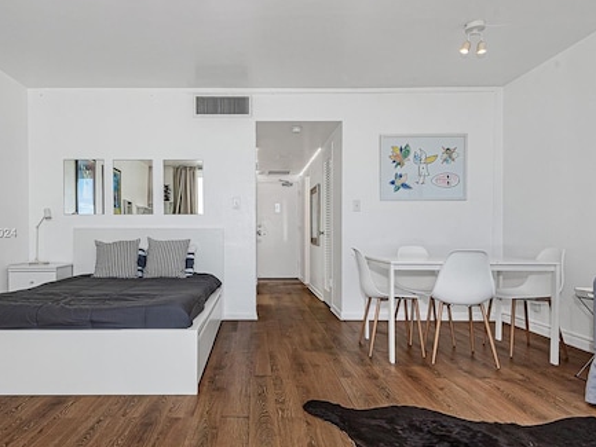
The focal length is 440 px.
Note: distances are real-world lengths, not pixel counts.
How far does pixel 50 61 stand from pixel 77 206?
1.49m

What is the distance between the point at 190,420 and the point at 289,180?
25.1 feet

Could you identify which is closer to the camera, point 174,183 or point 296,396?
point 296,396

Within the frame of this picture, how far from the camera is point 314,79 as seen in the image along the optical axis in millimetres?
4445

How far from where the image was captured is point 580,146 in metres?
3.68

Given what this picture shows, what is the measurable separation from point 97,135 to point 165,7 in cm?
213

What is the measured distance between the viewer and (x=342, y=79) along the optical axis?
4.46 m

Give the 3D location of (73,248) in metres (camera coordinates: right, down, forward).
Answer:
(-2.40, 0.27, 4.59)

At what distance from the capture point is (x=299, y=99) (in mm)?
4800

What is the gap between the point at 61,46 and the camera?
3.57 meters

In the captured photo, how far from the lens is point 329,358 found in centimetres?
332

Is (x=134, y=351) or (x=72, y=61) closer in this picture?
(x=134, y=351)

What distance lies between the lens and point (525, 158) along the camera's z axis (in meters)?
4.43

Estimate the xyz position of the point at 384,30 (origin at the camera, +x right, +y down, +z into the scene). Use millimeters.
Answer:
(664, -1484, 3447)

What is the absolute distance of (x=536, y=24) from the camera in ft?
11.1

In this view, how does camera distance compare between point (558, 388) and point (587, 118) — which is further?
point (587, 118)

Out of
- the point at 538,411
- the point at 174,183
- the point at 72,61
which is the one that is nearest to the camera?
the point at 538,411

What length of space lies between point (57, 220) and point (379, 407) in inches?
154

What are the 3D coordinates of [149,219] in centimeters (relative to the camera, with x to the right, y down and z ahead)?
(-162, -4, 470)

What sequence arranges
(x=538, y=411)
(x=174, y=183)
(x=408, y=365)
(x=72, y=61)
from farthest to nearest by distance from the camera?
(x=174, y=183) > (x=72, y=61) > (x=408, y=365) > (x=538, y=411)

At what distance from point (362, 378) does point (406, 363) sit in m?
0.51

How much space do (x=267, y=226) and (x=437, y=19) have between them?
6841 millimetres

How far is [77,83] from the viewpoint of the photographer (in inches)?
176
